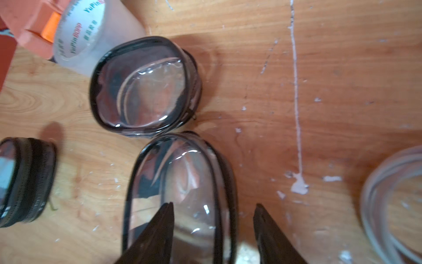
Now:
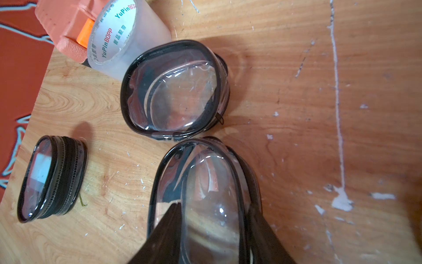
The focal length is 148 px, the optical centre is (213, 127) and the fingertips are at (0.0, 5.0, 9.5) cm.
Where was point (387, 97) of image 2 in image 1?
[336, 91]
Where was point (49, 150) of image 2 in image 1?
[12, 152]
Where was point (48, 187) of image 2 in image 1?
[11, 192]
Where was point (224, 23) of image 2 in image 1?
[196, 21]
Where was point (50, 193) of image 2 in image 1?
[14, 199]
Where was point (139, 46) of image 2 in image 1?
[109, 42]
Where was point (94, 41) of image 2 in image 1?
[61, 36]
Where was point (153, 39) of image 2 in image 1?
[125, 35]
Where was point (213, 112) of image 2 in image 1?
[182, 108]
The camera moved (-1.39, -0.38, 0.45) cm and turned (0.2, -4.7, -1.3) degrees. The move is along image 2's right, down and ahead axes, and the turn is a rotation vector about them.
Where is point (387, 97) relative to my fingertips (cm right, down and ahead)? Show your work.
In image 1: (336, 91)
Lens distortion: small
With the camera's turn undone = (336, 91) rotated by (-0.2, 4.7, 1.3) degrees = (359, 92)
Shift in x = 359 - 387 = -28 px
Pixels from centre = 359 - 213 = 146 px
Depth = (focal length * move right - pixels from centre * move ahead) / shift = (148 * (-1.39) - 146 * 0.45) / (-28) = (-205.72 - 65.7) / (-28) = -271.42 / (-28) = 9.7 cm
Right of the camera = (x - centre x) * depth / focal length = (387 - 213) * 9.7 / 148 = 11.4 cm
Down from the camera = (y - centre y) * depth / focal length = (97 - 127) * 9.7 / 148 = -2.0 cm
From the fingertips = (right, down, depth) - fingertips = (11.4, -2.0, 9.7) - (0.0, 5.0, 9.5) = (11.4, -7.0, 0.2) cm
Would the fingertips close on that exact spot? no
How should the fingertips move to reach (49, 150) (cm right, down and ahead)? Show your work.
In image 1: (12, 152)
Lens distortion: small
With the camera's turn undone = (12, 152) rotated by (-0.2, 4.7, 1.3) degrees = (43, 146)
Shift in x = 43 - 49 = -6 px, too small to triangulate
Depth ~ 19.0 cm
Right of the camera ~ -21.1 cm
Down from the camera ~ 2.7 cm
From the fingertips = (right, down, depth) - fingertips = (-21.1, 2.7, 19.0) - (0.0, 5.0, 9.5) = (-21.1, -2.3, 9.5) cm
Would the fingertips close on that exact spot? no
